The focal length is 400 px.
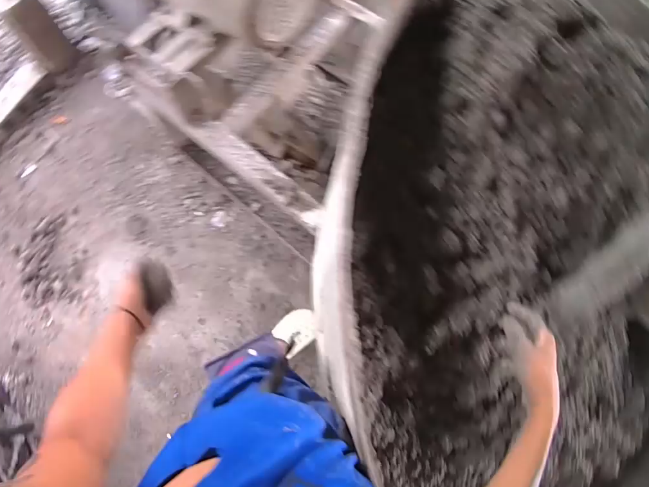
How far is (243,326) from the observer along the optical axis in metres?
1.444

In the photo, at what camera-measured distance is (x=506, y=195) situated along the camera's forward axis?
0.575 m

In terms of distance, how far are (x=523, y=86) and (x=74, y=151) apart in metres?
1.856

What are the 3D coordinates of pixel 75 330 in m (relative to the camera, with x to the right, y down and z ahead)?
(-1.054, 0.377, 1.438)

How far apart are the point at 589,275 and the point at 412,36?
498 mm

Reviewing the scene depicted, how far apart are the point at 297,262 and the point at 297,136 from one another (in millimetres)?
490

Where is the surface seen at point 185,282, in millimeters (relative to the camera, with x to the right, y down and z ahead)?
(-540, 154, 1487)

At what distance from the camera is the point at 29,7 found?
118.3 cm

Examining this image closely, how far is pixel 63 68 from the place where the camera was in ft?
5.326

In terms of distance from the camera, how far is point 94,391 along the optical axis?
376mm

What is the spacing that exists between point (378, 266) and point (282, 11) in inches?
23.06

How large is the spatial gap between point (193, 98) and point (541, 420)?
3.193ft

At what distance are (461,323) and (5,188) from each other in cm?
211.8

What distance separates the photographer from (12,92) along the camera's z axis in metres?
1.551

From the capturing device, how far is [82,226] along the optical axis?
1.517 meters

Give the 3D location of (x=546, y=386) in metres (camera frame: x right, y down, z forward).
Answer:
(0.279, 0.158, 0.402)

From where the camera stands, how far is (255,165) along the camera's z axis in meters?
1.004

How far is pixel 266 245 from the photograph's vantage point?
151.5 cm
